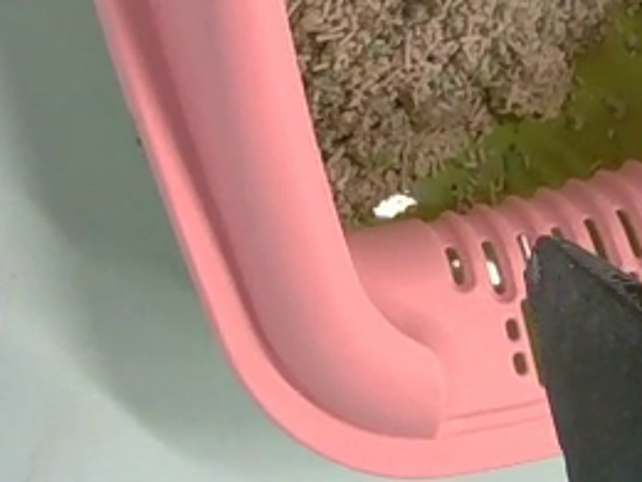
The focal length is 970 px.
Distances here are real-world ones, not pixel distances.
As the crow flies, the spot at column 38, row 87 to the spot at column 23, row 470 is 13.5 centimetres.
From the spot at column 527, row 379 to the spot at column 556, row 169 it is 13.0 centimetres.
Looking through the camera, the spot at column 472, row 124 is about 37.2 centimetres away.
